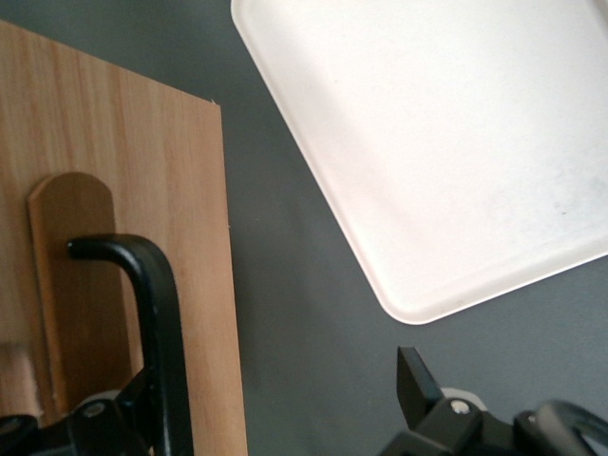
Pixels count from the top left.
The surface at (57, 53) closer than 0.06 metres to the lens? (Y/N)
N

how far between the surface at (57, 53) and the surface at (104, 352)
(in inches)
4.5

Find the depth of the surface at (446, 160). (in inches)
13.2

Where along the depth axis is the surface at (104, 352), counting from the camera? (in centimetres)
13.6

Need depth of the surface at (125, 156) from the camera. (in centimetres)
16.0

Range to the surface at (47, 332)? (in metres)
0.120

